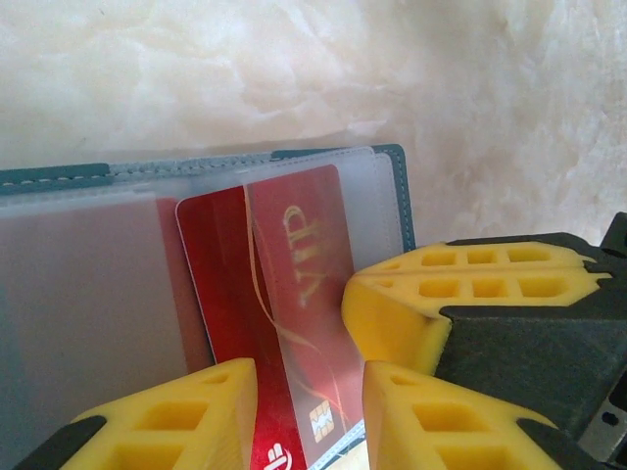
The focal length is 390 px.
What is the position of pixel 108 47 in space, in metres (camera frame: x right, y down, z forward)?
(-0.046, -0.044, 0.088)

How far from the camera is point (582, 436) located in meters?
0.087

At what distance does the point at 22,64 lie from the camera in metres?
0.079

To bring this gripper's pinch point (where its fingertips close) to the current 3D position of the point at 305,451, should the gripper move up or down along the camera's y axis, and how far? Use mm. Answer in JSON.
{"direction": "down", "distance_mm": 29}

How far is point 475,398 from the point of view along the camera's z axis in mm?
71

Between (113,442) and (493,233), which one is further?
(493,233)

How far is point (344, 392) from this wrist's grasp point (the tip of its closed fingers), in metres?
0.035

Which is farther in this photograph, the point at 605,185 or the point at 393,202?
the point at 605,185

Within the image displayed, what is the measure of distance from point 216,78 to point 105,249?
5.3 cm

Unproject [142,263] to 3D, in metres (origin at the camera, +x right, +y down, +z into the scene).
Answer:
(-0.039, 0.006, 0.091)

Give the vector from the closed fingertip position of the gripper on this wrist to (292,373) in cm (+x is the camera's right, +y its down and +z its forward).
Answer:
(-0.5, 0.4, 1.5)

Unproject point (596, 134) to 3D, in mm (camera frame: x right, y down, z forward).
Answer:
(216, -78, 285)

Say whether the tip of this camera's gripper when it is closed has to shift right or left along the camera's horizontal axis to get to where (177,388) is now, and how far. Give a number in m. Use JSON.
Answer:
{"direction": "left", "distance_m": 0.026}

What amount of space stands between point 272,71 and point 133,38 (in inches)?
1.55

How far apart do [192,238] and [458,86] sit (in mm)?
145

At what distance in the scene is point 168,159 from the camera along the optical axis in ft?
0.320

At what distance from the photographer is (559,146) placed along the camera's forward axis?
0.245 metres

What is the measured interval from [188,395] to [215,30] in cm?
9.2

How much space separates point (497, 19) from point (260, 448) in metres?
0.220

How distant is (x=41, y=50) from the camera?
0.081 meters

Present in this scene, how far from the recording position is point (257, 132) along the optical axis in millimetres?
113

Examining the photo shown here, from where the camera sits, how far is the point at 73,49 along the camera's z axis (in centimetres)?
8.4

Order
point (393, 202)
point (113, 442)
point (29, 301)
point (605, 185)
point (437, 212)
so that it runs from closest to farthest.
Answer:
point (113, 442) < point (29, 301) < point (393, 202) < point (437, 212) < point (605, 185)

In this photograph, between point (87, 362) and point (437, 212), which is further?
point (437, 212)

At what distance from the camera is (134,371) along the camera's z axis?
9.0 cm

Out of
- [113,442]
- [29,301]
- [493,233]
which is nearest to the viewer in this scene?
[113,442]

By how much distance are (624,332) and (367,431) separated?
0.056 metres
